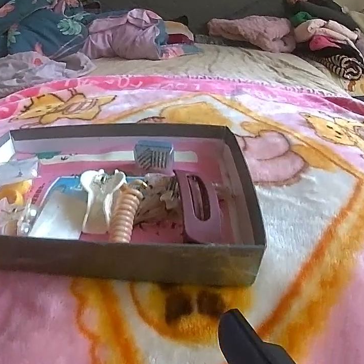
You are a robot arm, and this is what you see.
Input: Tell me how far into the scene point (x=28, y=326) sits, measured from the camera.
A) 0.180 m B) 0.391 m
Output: A
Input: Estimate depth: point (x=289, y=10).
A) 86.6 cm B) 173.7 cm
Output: B
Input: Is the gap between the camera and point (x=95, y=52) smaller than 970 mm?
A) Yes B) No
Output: B
